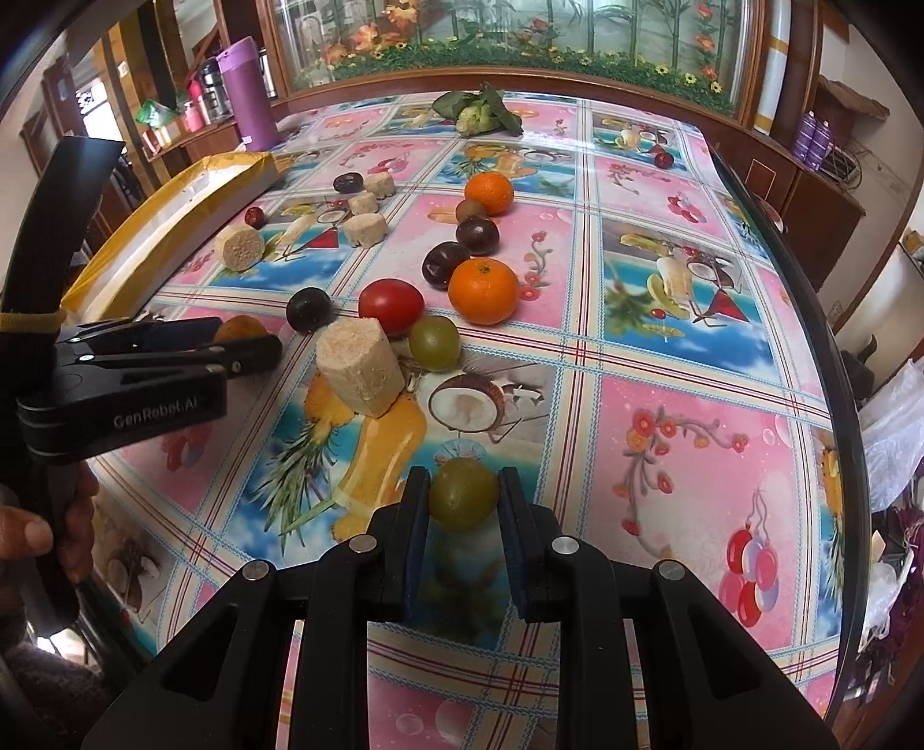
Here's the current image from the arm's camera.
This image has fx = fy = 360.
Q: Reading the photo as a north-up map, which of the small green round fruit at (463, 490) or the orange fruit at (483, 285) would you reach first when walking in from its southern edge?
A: the small green round fruit
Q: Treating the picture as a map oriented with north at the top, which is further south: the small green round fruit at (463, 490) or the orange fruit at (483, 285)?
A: the small green round fruit
